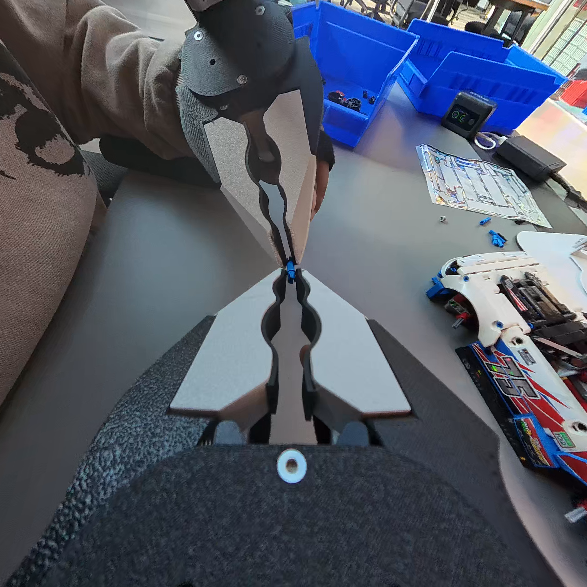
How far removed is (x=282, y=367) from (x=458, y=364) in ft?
0.55

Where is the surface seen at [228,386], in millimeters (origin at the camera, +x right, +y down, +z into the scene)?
(-18, 26, 69)

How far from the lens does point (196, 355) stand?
0.08m

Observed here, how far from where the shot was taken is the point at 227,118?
0.16 meters

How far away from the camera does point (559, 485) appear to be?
0.19m

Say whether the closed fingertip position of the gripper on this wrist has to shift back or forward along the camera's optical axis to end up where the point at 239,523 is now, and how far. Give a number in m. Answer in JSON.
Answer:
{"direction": "back", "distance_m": 0.110}

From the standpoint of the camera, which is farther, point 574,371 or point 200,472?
point 574,371

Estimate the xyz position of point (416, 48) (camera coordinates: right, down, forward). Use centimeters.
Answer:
(29.8, -59.1, 59.4)

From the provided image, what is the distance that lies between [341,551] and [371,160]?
1.517ft

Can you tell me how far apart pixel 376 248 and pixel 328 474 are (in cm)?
28.0

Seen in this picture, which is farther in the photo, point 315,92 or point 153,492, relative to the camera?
point 315,92

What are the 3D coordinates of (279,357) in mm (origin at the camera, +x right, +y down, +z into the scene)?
(-11, 54, 207)

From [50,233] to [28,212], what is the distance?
1.5 cm

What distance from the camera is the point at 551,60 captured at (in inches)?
142.20

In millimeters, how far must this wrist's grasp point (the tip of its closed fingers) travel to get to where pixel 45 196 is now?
182

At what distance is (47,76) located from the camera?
231mm

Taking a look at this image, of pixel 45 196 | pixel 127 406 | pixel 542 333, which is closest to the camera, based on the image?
pixel 127 406

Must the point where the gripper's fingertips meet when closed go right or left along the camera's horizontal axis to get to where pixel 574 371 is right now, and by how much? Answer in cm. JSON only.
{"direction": "right", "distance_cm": 20.6}

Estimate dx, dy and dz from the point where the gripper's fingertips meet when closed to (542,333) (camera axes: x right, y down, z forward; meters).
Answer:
(0.204, 0.047, 0.050)

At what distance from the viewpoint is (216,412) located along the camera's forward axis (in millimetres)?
63

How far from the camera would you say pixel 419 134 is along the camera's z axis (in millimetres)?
484

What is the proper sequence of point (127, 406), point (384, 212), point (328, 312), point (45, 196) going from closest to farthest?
point (127, 406)
point (328, 312)
point (45, 196)
point (384, 212)

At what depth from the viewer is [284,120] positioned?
148 mm

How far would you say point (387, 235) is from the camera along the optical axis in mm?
312

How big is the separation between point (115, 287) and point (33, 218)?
7.1cm

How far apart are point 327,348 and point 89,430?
179 millimetres

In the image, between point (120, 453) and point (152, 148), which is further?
point (152, 148)
